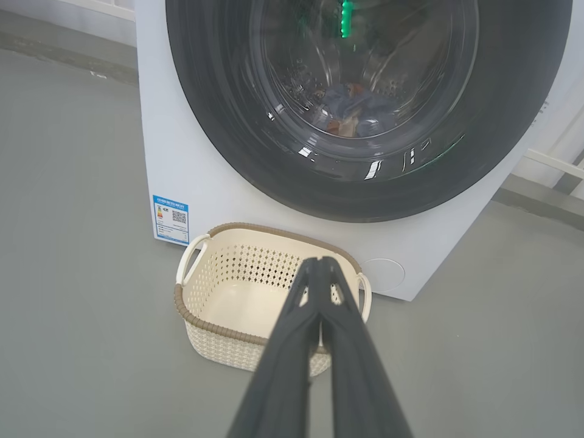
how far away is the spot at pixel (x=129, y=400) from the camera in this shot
I'd estimate 16.9 inches.
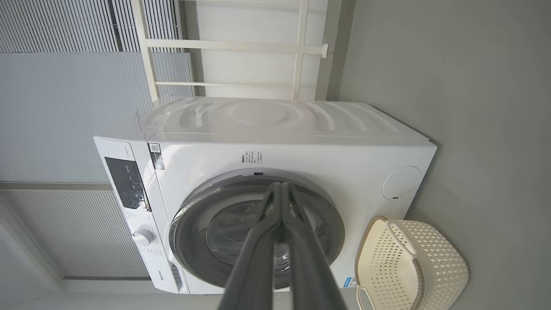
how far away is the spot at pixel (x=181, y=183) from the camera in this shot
I'd estimate 19.3 inches.
